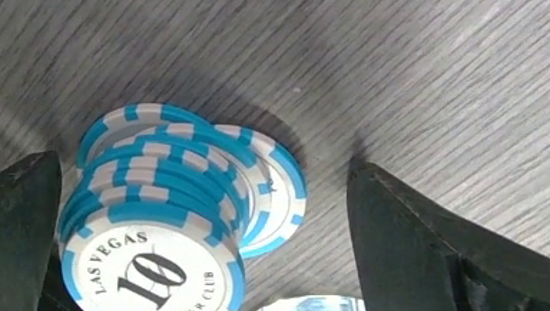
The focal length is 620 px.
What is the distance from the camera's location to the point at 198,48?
0.439 feet

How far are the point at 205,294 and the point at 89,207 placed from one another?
0.03 meters

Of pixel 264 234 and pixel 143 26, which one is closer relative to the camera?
pixel 143 26

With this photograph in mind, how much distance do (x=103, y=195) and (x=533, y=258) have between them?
0.08 metres

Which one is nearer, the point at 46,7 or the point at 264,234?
the point at 46,7

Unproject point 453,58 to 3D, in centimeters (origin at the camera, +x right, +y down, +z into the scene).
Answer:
(3.8, -2.1, 13.6)

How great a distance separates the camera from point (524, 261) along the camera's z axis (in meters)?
0.09

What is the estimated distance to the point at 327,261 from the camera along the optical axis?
6.79 inches

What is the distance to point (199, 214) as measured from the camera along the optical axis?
12.6 centimetres

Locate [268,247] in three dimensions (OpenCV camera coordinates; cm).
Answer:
(-0.2, 2.3, 16.0)

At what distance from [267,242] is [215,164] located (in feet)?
0.11

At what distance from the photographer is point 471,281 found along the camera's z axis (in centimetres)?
8.4

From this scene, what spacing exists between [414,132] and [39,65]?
0.09 m

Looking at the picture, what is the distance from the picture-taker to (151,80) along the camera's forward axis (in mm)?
138

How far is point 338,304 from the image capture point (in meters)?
0.18

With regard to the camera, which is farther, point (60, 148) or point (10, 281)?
point (60, 148)

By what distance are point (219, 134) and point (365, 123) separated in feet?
0.11

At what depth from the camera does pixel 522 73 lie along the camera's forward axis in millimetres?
138

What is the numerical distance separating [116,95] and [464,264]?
3.40 inches

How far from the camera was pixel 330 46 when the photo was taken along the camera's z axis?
0.13 m

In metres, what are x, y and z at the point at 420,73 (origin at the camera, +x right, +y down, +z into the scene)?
(0.031, -0.018, 0.138)
